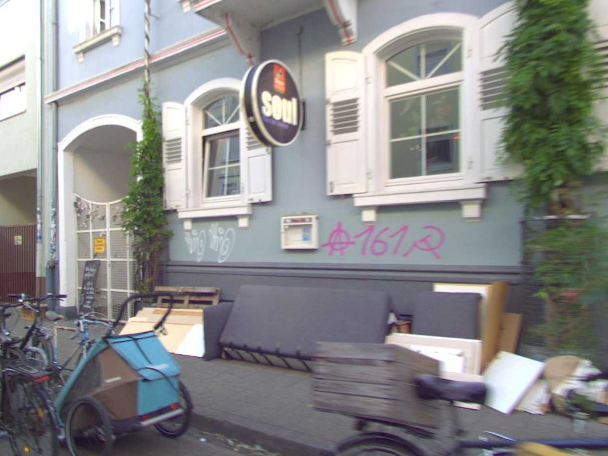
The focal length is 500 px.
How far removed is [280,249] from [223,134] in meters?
2.21

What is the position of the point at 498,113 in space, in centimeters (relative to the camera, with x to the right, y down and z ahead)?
(189, -110, 522)

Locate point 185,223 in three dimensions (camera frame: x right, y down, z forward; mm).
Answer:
(-1881, -66, 7645)

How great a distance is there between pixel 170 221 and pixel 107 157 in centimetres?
383

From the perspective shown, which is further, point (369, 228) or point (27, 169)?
point (27, 169)

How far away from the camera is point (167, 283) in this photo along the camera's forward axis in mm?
7792

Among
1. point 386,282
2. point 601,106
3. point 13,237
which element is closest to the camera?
point 601,106

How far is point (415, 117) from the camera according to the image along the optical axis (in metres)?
5.95

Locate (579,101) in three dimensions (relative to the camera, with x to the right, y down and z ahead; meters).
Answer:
(2.28, -1.03, 4.56)

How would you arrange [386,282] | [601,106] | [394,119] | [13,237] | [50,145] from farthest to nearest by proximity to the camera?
1. [13,237]
2. [50,145]
3. [394,119]
4. [386,282]
5. [601,106]

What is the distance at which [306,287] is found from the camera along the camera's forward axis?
5809 mm

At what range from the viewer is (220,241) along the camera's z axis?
7272 mm

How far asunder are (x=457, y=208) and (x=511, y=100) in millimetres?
1134

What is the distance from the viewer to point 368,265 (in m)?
5.98

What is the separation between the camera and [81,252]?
9.95 meters

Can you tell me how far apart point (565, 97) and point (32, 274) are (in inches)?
421

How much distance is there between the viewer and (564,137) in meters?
4.55

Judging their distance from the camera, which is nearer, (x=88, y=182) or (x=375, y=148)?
(x=375, y=148)

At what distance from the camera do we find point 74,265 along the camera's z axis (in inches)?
383

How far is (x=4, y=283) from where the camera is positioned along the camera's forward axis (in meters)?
11.6

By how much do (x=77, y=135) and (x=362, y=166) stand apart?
6217mm

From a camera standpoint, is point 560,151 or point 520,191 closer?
point 560,151

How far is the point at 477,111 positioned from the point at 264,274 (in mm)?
3206
